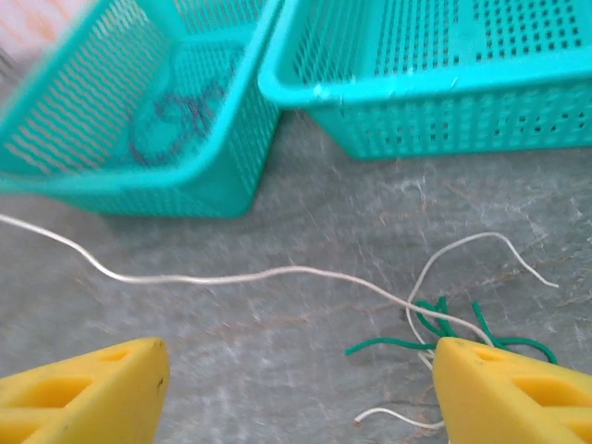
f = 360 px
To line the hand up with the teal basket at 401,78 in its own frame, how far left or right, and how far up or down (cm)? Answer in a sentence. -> To center the teal basket at 401,78 on the tool axis, the gripper moves 5.3 centimetres to the right and 5.6 centimetres up.
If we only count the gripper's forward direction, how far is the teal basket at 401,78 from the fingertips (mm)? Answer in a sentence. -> The along-axis distance from the fingertips to the teal basket at 401,78 works out to 133 millimetres.
